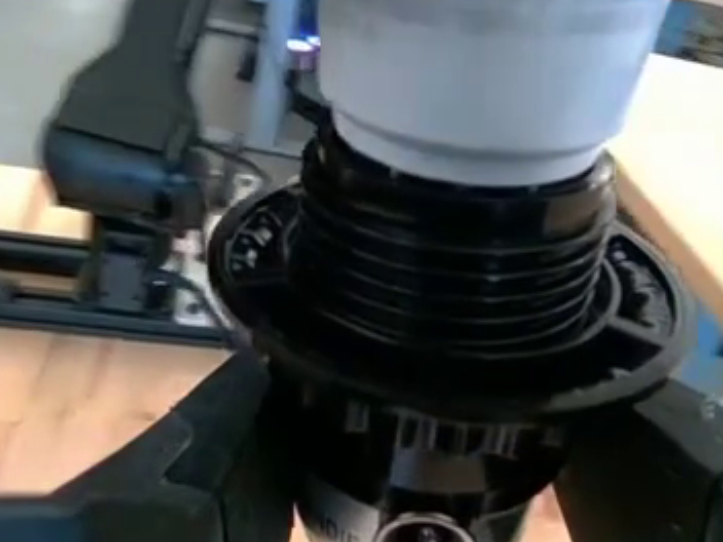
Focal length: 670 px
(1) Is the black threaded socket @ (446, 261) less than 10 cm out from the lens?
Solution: Yes.
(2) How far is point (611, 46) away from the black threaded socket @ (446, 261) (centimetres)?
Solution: 2.7
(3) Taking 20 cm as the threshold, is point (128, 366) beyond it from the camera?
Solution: Yes.
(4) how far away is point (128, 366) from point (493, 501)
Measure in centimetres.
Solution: 42.2
